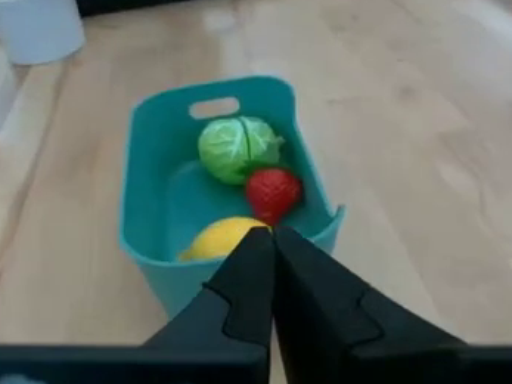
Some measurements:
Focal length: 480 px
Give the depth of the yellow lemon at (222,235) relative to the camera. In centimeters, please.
The yellow lemon at (222,235) sits about 22.9 cm away.
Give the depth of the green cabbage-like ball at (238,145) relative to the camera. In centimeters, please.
The green cabbage-like ball at (238,145) sits about 29.3 cm away.
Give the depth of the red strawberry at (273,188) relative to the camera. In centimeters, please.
The red strawberry at (273,188) sits about 27.1 cm away.
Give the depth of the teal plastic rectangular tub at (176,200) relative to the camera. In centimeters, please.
The teal plastic rectangular tub at (176,200) sits about 31.4 cm away.
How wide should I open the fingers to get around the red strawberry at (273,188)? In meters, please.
Looks like 0.031 m.
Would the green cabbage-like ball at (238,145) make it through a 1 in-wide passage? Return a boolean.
False
